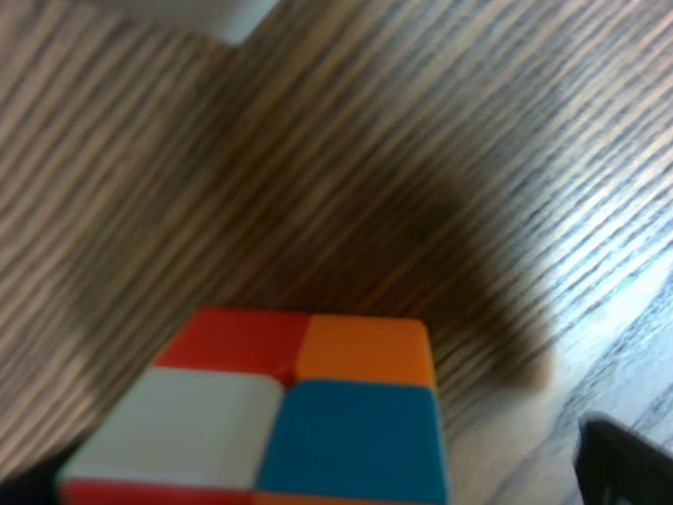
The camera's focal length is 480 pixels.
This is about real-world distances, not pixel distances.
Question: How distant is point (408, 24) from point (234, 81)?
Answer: Around 0.034 m, point to point.

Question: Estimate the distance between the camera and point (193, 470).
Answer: Point (193, 470) sits about 0.063 m away.

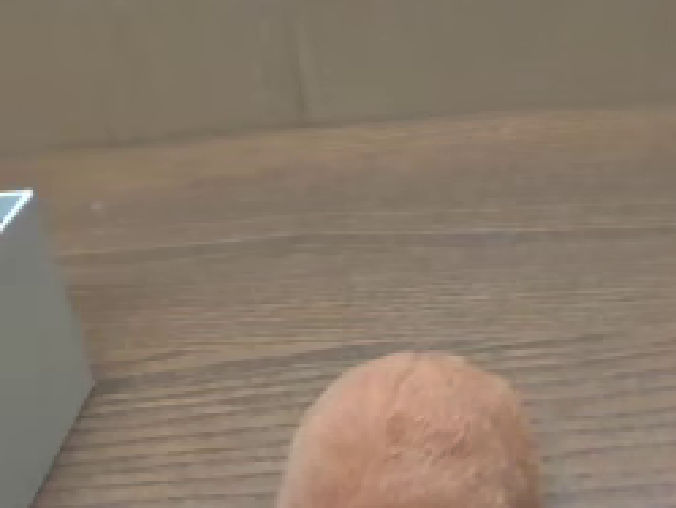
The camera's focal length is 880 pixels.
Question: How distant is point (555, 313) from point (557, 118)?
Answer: Around 0.221 m, point to point.

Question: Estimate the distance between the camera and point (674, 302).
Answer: Point (674, 302) sits about 0.412 m away.

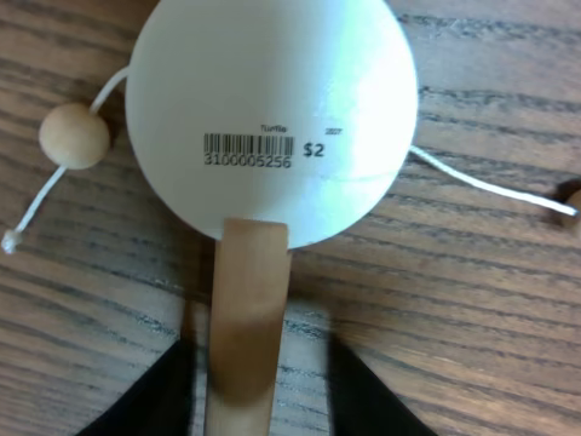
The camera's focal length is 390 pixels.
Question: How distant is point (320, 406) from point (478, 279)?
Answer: Around 0.050 m, point to point.

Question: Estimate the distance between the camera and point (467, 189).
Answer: Point (467, 189) sits about 0.084 m away.

